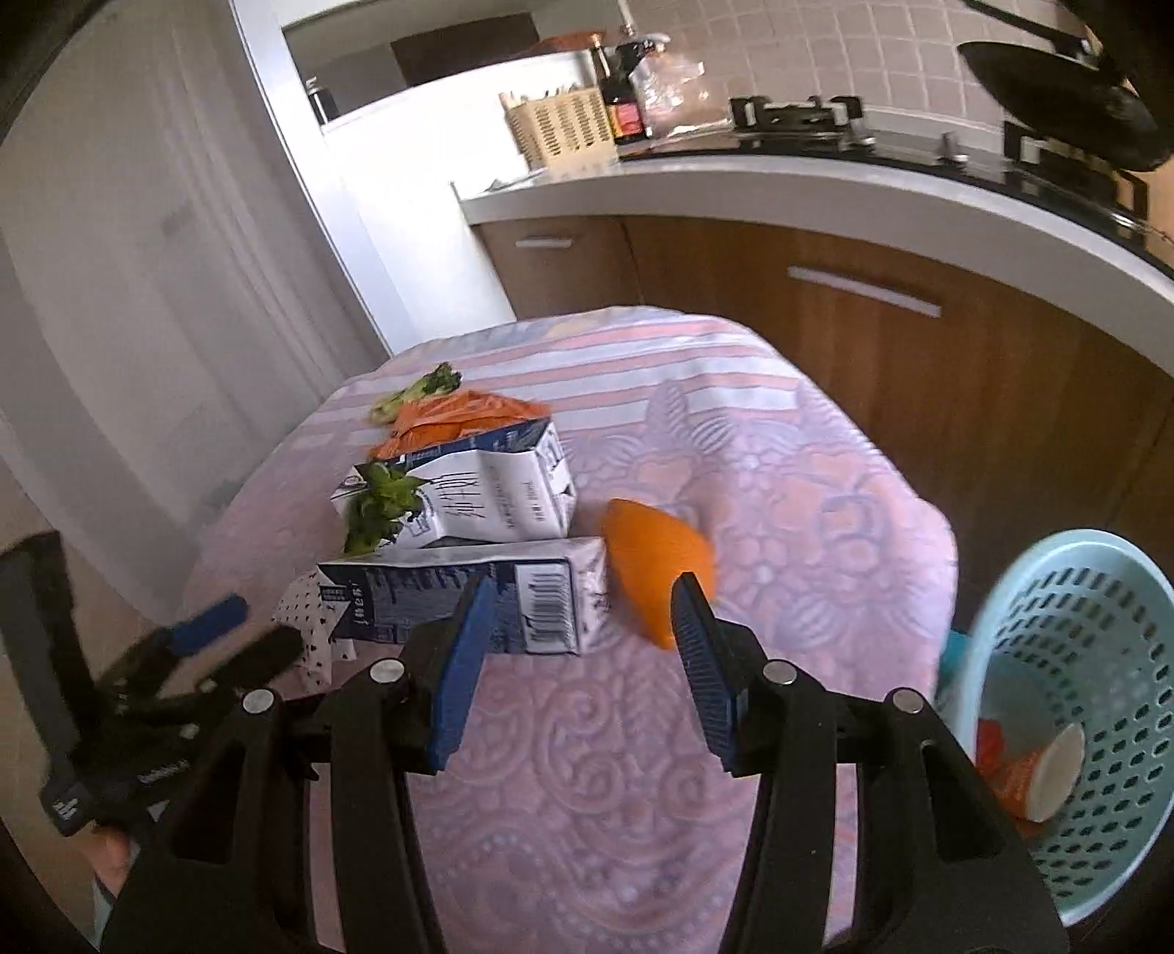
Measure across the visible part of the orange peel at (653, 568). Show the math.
Physical size ≈ 4.3 cm
Edges: (620, 585), (709, 541)
Apparent size = √((709 − 620)² + (585 − 541)²) = 99 px
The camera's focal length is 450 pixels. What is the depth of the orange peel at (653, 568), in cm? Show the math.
Depth = focal length × physical size ÷ apparent size = 450 × 4.3 ÷ 99 = 19.5 cm
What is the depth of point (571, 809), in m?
0.146
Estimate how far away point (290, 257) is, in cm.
78.0
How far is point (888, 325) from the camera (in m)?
0.306
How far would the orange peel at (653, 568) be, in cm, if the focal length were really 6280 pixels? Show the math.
Depth = focal length × physical size ÷ apparent size = 6280 × 4.3 ÷ 99 = 272.8 cm
